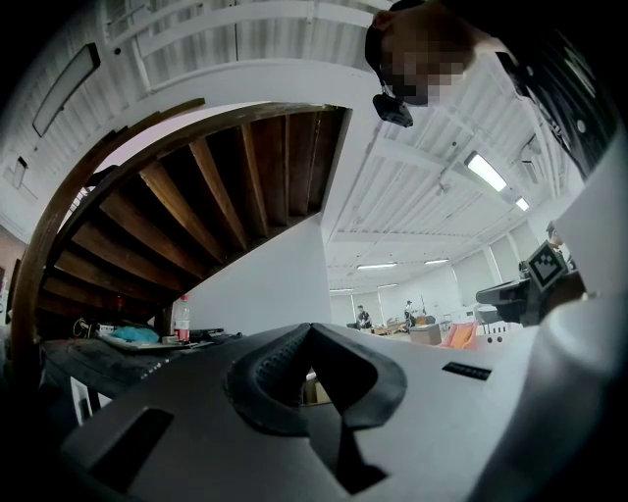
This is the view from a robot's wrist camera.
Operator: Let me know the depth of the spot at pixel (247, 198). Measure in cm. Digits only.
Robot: 106
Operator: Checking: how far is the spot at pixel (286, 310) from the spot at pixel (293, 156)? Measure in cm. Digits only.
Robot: 141
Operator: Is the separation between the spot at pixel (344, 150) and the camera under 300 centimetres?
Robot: Yep.
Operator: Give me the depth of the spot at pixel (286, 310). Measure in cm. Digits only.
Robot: 142
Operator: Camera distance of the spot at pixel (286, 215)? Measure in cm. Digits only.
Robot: 152
